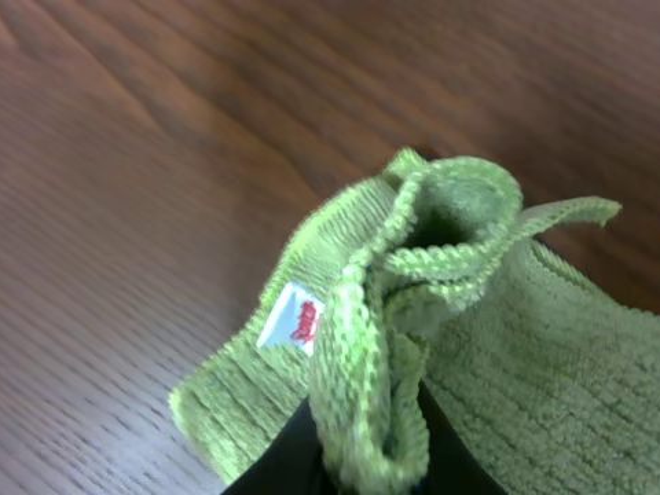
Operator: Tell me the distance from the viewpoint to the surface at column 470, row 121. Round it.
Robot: Approximately 17 centimeters.
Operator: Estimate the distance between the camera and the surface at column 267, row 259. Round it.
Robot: Approximately 17 centimeters.
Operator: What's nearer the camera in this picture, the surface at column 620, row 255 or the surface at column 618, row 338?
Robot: The surface at column 618, row 338.
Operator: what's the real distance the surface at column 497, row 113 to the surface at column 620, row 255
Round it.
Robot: Approximately 7 centimeters.
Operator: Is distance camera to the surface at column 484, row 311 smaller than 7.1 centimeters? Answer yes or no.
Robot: No.
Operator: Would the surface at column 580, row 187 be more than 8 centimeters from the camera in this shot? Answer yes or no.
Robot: Yes.
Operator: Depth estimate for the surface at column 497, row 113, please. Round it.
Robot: Approximately 17 centimeters.
